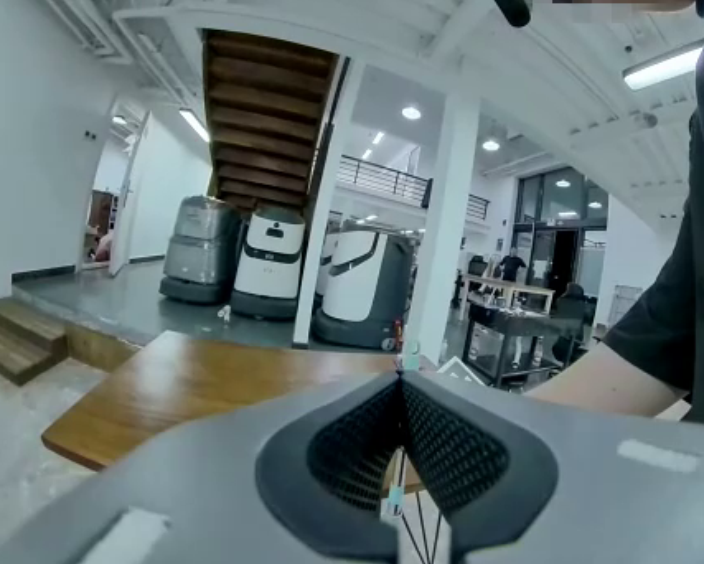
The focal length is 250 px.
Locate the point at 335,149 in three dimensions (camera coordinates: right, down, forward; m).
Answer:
(-0.140, -0.937, 1.622)

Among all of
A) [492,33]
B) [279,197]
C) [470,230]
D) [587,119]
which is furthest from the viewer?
[470,230]

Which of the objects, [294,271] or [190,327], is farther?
[294,271]

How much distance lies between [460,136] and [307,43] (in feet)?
4.56

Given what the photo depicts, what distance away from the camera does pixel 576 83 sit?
1.12m

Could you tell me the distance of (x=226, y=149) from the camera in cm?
261.3

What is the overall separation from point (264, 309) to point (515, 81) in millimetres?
3063

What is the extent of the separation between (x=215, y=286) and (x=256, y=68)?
6.899 ft

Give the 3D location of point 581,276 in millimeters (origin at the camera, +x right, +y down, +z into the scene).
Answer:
(5697, 20, 4662)

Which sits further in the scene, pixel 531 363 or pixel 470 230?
pixel 470 230

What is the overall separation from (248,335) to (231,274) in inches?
39.75

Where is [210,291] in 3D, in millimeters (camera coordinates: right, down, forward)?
(-1401, 112, 2366)

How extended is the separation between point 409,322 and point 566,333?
1425 mm

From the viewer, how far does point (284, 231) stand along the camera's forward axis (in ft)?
7.50

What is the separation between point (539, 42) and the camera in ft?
3.06

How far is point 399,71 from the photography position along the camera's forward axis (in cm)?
152.4

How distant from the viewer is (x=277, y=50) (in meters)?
1.55

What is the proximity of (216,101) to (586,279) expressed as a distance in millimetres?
7826

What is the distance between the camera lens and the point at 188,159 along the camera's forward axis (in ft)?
12.30

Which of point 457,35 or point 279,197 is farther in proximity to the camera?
point 279,197

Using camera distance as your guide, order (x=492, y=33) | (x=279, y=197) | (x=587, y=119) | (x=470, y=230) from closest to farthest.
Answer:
(x=492, y=33) → (x=587, y=119) → (x=279, y=197) → (x=470, y=230)

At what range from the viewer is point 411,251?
209.4 cm

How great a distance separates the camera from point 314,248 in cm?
171.9
